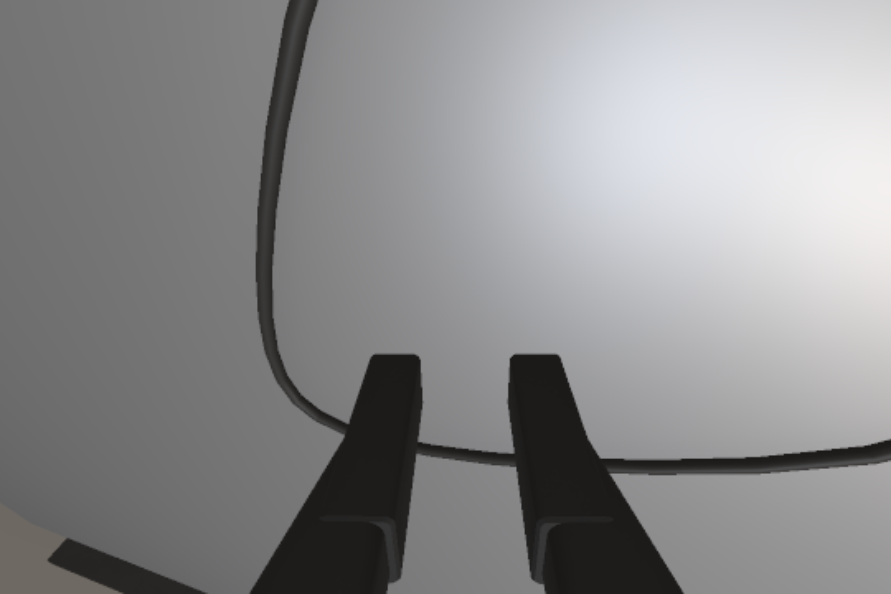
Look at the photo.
<question>what's the in-plane offset to the spot at pixel <17, 192> from the tool tip's line
Give it in centimetres.</question>
<answer>Left by 17.2 centimeters, then up by 1.7 centimeters.</answer>
<question>L/R offset to the spot at pixel <362, 126> from the tips? Give it in centimetres.</question>
<answer>Left by 2.6 centimeters.</answer>
<question>Checking alignment with the spot at pixel <787, 306>: does the arm go left or right?</question>
<answer>Right.</answer>
<question>how much further forward from the fingertips to the spot at pixel <787, 306>
Give it in centimetres.</question>
<answer>2.2 centimeters.</answer>
